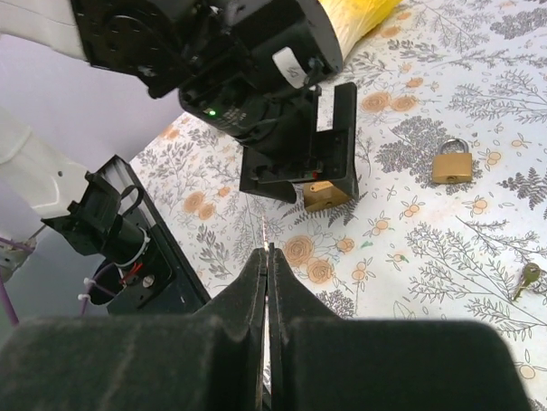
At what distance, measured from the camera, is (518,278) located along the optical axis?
290mm

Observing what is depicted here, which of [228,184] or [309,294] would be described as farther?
[228,184]

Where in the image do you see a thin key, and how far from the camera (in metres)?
(265,234), 0.435 metres

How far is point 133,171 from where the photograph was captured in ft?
2.300

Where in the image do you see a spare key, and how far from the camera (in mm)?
[527,278], 283 mm

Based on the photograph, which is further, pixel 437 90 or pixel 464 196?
pixel 437 90

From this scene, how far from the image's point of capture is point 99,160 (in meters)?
0.751

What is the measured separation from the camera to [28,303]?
61.3 cm

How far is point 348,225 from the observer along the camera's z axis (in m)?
0.396

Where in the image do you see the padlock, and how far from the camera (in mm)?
(325, 195), 409 mm

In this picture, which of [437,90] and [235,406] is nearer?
[235,406]

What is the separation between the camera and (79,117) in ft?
2.263

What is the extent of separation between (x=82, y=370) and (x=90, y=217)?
0.452 m

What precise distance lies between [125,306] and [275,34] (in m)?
0.418

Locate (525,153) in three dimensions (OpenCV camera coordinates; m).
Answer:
(0.248, -0.051, 0.347)

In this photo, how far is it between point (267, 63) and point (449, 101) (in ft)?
0.957

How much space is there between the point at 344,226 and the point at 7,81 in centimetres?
62.1

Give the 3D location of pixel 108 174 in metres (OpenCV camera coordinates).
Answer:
(-0.347, -0.066, 0.744)

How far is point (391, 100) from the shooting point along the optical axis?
1.558ft

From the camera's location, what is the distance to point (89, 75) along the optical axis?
0.664m
